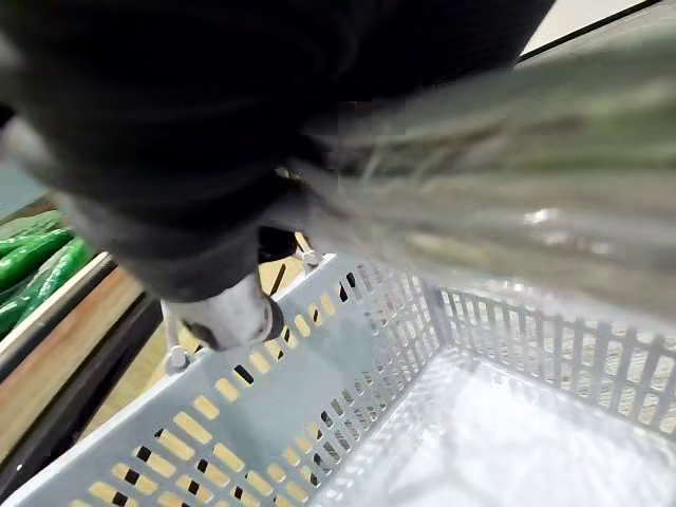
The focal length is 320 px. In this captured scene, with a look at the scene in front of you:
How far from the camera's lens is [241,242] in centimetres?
7.1

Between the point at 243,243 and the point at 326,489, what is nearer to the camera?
the point at 243,243

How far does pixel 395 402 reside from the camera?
0.29 metres

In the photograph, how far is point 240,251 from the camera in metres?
0.07

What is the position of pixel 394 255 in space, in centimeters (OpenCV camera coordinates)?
(1.5, -0.3, 7.5)

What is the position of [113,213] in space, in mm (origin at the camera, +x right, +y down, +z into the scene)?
(-42, -10, 61)

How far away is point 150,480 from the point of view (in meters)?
0.17

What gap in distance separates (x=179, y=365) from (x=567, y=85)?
0.18 meters

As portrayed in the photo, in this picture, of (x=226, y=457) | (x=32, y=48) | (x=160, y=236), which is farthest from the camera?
(x=226, y=457)

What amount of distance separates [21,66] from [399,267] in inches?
2.92

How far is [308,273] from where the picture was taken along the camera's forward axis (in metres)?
0.22

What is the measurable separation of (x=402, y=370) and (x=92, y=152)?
295mm

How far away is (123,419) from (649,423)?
332 mm

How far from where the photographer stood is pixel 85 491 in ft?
0.48

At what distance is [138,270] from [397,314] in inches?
9.39

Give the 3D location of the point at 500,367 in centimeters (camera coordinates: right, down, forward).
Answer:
(15.8, 9.3, 29.7)

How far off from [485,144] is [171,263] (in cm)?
6.3

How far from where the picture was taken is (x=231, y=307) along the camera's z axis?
82 mm

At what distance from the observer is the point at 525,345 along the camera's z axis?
0.852ft

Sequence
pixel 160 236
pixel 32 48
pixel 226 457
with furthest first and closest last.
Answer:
1. pixel 226 457
2. pixel 160 236
3. pixel 32 48

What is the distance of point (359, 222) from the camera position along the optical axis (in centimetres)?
7.3

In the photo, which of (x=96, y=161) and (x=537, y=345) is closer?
(x=96, y=161)
